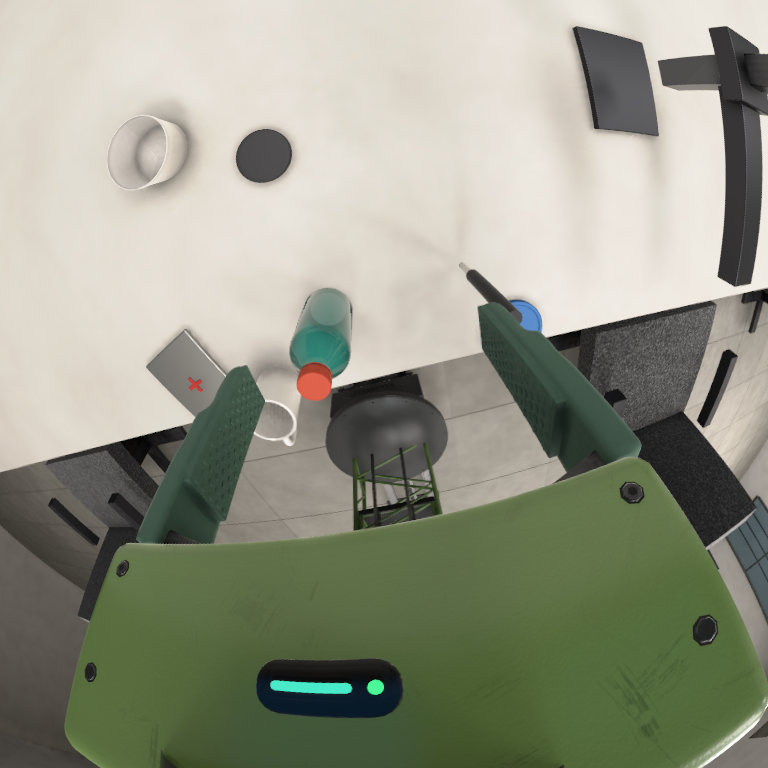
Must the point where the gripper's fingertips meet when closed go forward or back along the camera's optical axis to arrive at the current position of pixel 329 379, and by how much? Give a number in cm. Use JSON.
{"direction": "forward", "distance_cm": 15.1}

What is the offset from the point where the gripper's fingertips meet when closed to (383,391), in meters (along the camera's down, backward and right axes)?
(0.039, -1.053, 0.007)

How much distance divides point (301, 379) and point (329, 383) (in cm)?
2.5

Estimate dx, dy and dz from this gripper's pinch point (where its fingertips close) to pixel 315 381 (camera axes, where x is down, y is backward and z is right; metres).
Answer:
(0.010, -0.148, -0.052)

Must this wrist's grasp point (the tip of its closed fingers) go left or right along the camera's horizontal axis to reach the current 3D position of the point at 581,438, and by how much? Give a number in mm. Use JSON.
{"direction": "right", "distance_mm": 58}

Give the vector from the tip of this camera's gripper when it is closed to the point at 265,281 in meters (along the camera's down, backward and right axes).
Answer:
(-0.124, -0.266, -0.148)

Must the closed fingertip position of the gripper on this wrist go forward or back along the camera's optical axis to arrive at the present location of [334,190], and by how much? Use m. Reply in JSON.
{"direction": "forward", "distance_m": 0.206}

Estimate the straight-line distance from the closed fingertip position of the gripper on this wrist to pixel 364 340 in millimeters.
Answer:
334

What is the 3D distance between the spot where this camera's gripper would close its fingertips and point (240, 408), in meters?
0.057

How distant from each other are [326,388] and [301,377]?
0.025m

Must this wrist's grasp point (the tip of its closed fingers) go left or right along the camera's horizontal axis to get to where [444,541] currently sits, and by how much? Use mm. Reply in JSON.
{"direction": "right", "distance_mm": 18}

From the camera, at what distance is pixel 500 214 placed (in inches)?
14.86

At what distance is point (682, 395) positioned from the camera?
98.0 cm

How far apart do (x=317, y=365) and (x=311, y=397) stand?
30 mm

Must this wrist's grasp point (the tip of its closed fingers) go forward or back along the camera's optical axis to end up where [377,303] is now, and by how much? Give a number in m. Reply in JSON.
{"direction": "forward", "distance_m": 0.298}

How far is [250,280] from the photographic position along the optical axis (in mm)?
408

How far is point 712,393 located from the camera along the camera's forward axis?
0.824 metres

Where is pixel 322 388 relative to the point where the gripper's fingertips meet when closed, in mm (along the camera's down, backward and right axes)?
(16, -153, -46)

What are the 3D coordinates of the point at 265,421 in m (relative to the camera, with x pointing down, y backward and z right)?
(0.056, -0.480, -0.179)

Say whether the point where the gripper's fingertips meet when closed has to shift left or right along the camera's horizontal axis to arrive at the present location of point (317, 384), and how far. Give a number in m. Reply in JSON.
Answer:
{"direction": "left", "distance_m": 0.051}
